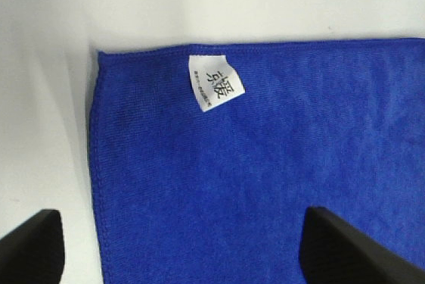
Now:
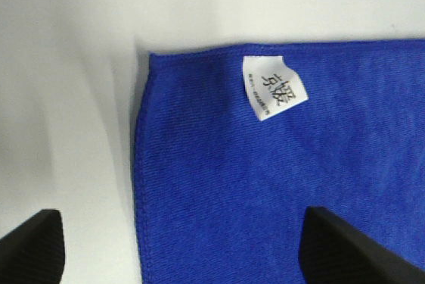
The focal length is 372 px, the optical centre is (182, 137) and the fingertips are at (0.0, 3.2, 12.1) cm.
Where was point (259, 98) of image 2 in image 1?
[203, 92]
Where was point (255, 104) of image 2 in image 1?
[199, 98]
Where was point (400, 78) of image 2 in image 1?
[338, 75]
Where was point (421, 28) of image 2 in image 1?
[356, 30]
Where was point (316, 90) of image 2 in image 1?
[258, 86]
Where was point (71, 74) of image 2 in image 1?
[28, 69]
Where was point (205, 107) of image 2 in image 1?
[154, 101]
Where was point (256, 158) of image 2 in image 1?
[204, 146]
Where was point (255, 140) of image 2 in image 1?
[203, 130]
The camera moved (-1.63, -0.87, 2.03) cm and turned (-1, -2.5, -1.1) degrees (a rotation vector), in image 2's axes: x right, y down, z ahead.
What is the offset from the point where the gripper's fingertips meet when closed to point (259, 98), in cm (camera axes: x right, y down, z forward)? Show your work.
In image 1: (203, 92)
Lens distortion: small
Without the rotation = (203, 92) rotated by (1, 2.5, 1.1) degrees = (220, 86)
Parallax in x = 220 - 259 = -39 px
Pixels from centre = 220 - 182 = 38 px
Depth = (focal length * move right - pixels from centre * move ahead) / parallax = (372 * (-1.63) - 38 * 2.03) / (-39) = (-606.36 - 77.14) / (-39) = -683.5 / (-39) = 17.5 cm
Right of the camera = (x - centre x) * depth / focal length = (259 - 182) * 17.5 / 372 = 3.6 cm
Down from the camera = (y - centre y) * depth / focal length = (98 - 137) * 17.5 / 372 = -1.8 cm
From the fingertips = (right, down, depth) - fingertips = (3.6, -1.8, 17.5) - (0.0, 3.2, 12.1) = (3.6, -5.0, 5.4) cm
Is that point where the fingertips would close? no
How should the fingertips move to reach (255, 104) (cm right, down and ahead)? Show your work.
In image 1: (199, 98)
Lens distortion: small
Without the rotation = (199, 98) rotated by (1, 2.5, 1.1) degrees = (216, 92)
Parallax in x = 216 - 255 = -39 px
Pixels from centre = 216 - 182 = 34 px
Depth = (focal length * move right - pixels from centre * move ahead) / parallax = (372 * (-1.63) - 34 * 2.03) / (-39) = (-606.36 - 69.02) / (-39) = -675.38 / (-39) = 17.3 cm
Right of the camera = (x - centre x) * depth / focal length = (255 - 182) * 17.3 / 372 = 3.4 cm
Down from the camera = (y - centre y) * depth / focal length = (104 - 137) * 17.3 / 372 = -1.5 cm
From the fingertips = (right, down, depth) - fingertips = (3.4, -1.5, 17.3) - (0.0, 3.2, 12.1) = (3.4, -4.7, 5.2) cm
Is that point where the fingertips would close? no
